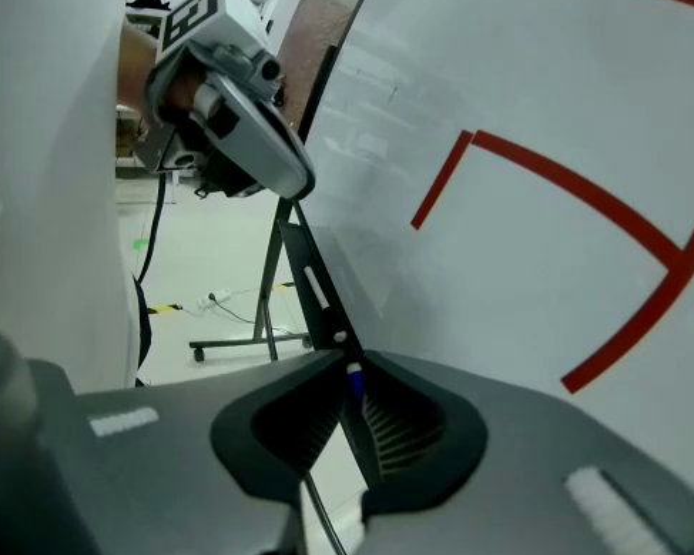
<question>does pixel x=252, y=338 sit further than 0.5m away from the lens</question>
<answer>Yes.</answer>
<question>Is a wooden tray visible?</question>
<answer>No.</answer>
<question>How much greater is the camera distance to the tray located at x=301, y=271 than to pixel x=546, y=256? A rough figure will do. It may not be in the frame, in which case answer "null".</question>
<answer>Around 0.20m, I think.</answer>
